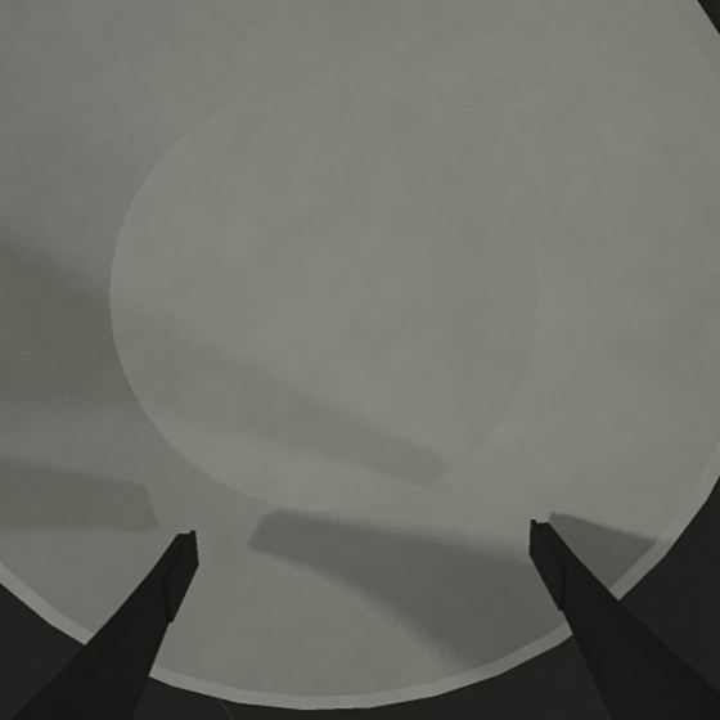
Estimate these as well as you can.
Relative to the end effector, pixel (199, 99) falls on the left.
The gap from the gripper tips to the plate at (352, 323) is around 4.1 cm.
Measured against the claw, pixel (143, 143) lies left.
